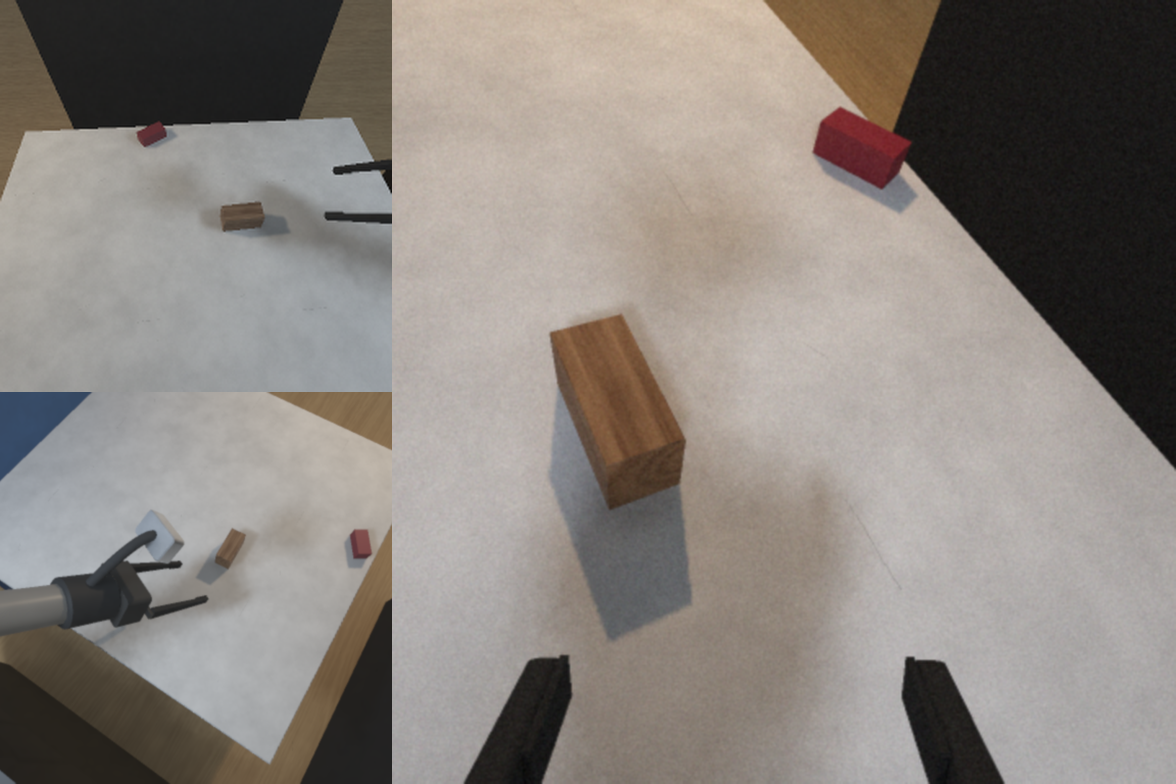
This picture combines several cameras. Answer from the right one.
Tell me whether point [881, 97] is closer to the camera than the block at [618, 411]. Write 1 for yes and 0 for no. 0
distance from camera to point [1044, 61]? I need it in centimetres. Approx. 61.6 cm.
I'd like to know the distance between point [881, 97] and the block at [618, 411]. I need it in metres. Approx. 1.803 m.
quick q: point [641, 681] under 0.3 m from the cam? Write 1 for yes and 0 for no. 1
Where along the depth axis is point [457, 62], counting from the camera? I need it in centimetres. Approx. 41.5 cm.
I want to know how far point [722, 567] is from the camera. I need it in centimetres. Approx. 24.7 cm.
